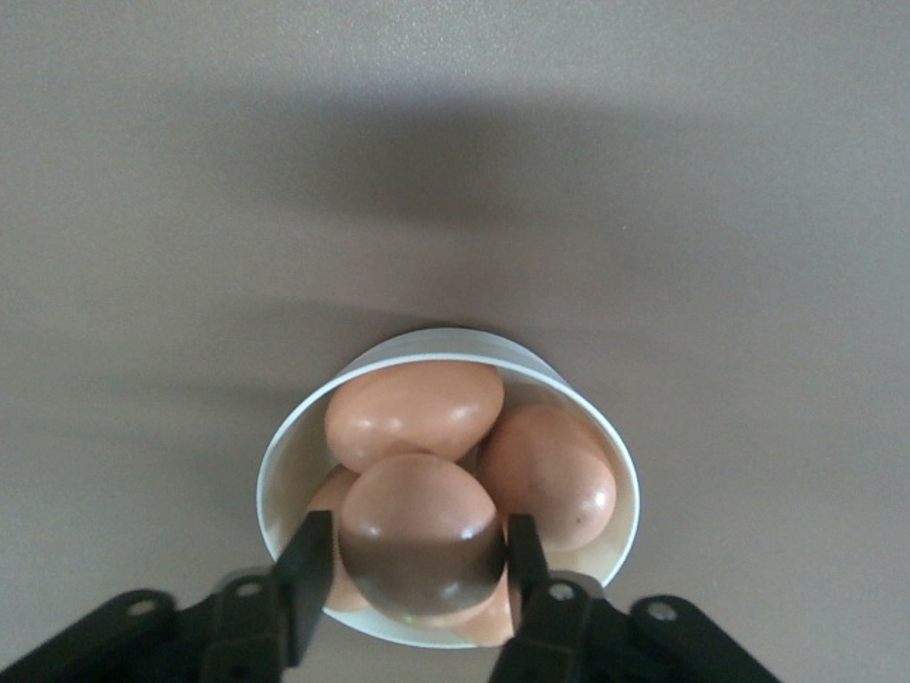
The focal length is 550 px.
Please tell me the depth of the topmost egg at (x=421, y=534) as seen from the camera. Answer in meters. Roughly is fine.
~0.13 meters.
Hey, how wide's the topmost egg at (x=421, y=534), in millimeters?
~43 millimeters.
